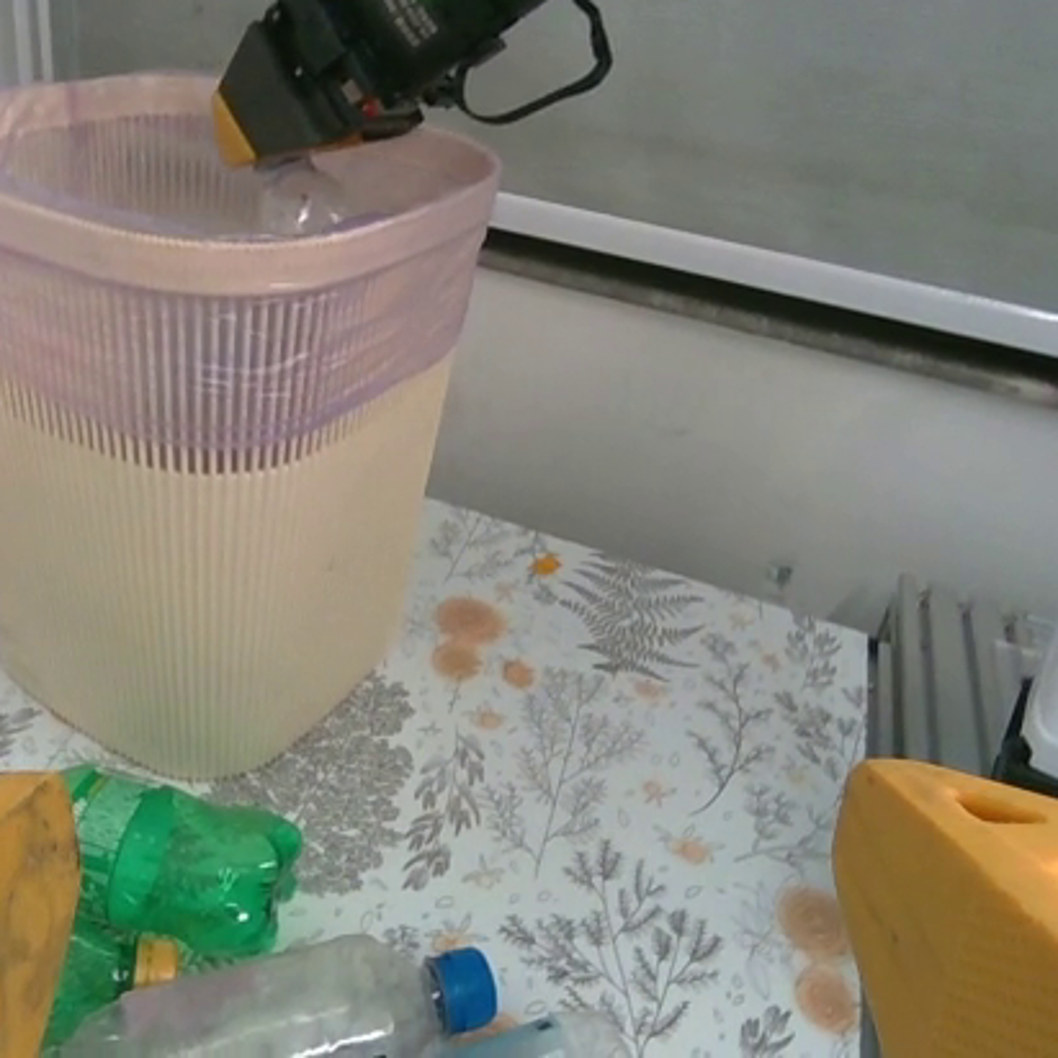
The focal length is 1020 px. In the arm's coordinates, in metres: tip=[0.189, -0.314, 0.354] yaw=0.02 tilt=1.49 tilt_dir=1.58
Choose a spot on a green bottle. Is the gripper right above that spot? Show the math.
Green bottle: at (153, 879)
Spot straight below the gripper: below the picture
Error right in the picture ≈ -0.096 m
Error up in the picture ≈ 0.212 m
Picture right, in the arm's axes = (cos(yaw), sin(yaw)) = (cos(0.02), sin(0.02)) = (1.000, 0.020)
Picture up, in the arm's axes = (-sin(yaw), cos(yaw)) = (-0.020, 1.000)
Move = error right × picture right + error up × picture up = -0.096 × (1.000, 0.020) + 0.212 × (-0.020, 1.000) = (-0.100, 0.210) m
Target = tip + move = (0.189, -0.314) + (-0.100, 0.210) = (0.089, -0.104) m
Length of the move = √((-0.100)² + 0.210²) = 0.233 m
Lined up (within 0.02 m)? 0.233 ≥ 0.02, so no
